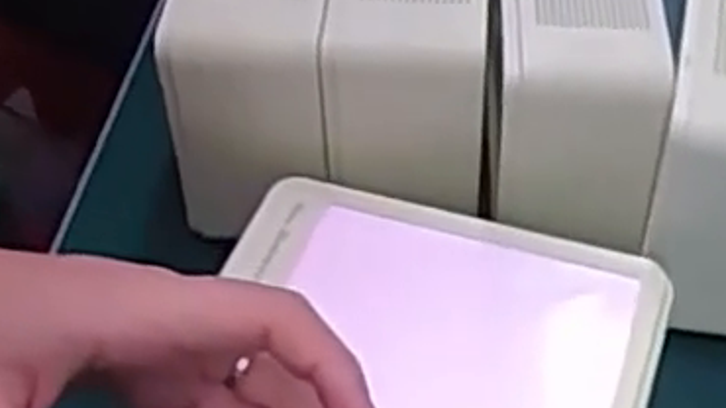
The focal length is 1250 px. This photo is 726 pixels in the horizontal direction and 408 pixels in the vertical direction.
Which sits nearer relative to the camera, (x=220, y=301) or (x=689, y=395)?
(x=220, y=301)

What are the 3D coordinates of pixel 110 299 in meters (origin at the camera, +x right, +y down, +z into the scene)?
(-0.062, 0.023, 0.313)

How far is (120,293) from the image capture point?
0.313m

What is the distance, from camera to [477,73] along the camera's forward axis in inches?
15.76

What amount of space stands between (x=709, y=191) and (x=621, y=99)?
0.041m

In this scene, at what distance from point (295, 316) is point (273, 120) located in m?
0.126

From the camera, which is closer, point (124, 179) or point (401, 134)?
point (401, 134)

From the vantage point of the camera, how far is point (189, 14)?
0.424 m

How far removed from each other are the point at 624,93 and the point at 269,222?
0.128 m

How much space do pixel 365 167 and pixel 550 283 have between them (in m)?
0.073

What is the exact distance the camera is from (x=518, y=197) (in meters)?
0.436

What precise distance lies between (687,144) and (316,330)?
138 millimetres

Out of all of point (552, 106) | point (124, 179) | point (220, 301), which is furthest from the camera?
point (124, 179)

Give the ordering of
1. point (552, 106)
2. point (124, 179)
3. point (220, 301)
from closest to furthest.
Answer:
point (220, 301) → point (552, 106) → point (124, 179)

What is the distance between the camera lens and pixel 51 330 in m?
0.311

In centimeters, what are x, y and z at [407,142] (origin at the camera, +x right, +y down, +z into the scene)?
(1.5, -2.1, 41.5)

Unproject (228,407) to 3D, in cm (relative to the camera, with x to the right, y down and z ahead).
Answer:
(-3.6, 5.4, 34.2)

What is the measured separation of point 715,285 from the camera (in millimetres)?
425

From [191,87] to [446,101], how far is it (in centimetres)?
8.5

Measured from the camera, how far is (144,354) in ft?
1.020

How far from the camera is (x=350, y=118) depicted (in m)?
0.414

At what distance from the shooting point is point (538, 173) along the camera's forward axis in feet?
1.390
